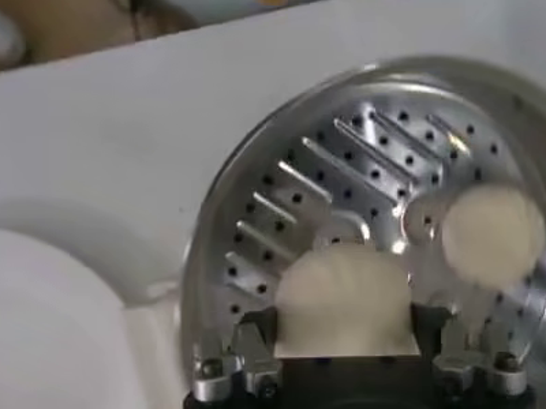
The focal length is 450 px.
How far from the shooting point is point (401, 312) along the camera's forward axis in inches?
8.60

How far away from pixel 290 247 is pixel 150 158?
199 millimetres

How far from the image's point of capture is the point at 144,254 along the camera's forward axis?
471 millimetres

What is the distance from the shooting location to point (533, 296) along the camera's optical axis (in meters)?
0.342

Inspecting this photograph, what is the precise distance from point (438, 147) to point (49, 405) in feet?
1.487

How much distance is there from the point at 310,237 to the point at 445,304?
4.78 inches

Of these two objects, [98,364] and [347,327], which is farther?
[98,364]

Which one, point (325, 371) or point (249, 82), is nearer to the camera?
point (325, 371)

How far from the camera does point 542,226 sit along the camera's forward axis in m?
0.292

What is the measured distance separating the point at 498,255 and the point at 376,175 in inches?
4.05

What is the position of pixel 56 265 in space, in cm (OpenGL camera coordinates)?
(-20.0, -5.7, -44.8)

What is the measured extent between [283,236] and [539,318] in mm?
225

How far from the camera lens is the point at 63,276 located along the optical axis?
452 mm

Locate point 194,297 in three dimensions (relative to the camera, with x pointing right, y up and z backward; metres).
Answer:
(-0.048, -0.059, -0.290)

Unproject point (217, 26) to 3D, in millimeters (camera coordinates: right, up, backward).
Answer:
(-51, 170, -446)

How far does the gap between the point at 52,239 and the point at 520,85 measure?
42.8 cm

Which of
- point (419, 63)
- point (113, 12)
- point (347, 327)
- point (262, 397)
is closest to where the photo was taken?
point (262, 397)

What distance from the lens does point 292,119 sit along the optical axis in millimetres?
300

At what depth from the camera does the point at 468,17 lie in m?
0.453

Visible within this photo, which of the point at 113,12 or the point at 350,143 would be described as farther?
the point at 113,12

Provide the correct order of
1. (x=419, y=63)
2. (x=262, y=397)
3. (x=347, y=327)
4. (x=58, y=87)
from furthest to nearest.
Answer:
(x=58, y=87)
(x=419, y=63)
(x=347, y=327)
(x=262, y=397)

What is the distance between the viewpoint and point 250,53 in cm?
45.0

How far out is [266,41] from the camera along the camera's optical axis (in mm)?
450
